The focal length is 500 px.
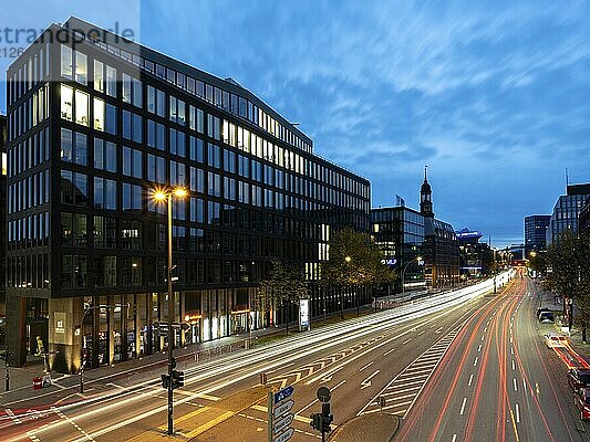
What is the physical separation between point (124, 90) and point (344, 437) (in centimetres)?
3924

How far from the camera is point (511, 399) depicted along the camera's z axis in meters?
30.4

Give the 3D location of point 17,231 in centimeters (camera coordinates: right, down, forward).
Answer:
(-2673, 102, 4855)

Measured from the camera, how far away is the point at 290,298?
67.8 m

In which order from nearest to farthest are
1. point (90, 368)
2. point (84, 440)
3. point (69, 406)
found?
point (84, 440) < point (69, 406) < point (90, 368)

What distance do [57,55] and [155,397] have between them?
99.0 ft

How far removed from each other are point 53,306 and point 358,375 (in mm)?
27155

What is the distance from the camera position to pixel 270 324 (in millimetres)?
70274

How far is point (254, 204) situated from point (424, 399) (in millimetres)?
43159

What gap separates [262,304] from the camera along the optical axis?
224 feet

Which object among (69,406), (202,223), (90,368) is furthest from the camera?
(202,223)

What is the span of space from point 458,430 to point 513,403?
671 centimetres

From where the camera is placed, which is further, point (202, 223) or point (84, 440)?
point (202, 223)

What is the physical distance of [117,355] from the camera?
4683cm

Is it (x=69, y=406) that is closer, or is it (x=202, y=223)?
(x=69, y=406)

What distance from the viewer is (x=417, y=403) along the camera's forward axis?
1164 inches

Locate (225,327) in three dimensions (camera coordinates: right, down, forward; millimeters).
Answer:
(-8558, 13125, 61412)

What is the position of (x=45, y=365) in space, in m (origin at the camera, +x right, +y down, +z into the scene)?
(-21.10, 12.25, 42.71)

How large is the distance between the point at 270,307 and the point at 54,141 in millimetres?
37341

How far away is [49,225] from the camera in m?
42.4

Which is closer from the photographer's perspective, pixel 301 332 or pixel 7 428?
pixel 7 428

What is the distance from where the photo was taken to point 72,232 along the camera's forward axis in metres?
43.6

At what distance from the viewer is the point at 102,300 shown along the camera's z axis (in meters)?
45.9
